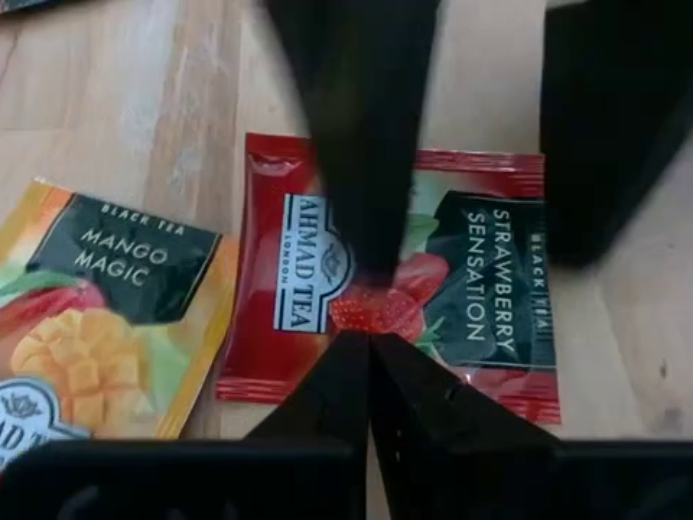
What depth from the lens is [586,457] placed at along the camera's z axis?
0.118 feet

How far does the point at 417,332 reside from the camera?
4.26 inches

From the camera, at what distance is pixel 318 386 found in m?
0.074

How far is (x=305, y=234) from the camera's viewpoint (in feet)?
0.375

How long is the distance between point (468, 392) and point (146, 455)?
53mm

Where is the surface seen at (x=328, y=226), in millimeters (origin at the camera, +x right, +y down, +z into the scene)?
(-5, -8, 115)

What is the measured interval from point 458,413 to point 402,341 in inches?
1.21

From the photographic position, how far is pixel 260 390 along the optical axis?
10.3cm

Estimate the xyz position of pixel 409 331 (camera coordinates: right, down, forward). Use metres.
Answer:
(0.014, 0.016, 0.108)

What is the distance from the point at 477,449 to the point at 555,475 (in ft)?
0.064

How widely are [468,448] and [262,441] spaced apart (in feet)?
0.101

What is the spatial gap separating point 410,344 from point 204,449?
0.222ft

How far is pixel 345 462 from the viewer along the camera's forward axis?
3.5cm

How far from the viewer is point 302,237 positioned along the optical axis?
0.114 m

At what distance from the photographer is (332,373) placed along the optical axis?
0.260 feet

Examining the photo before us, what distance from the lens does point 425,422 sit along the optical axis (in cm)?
6.5

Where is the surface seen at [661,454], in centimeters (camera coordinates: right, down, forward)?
(2.4, 1.5, 3.6)
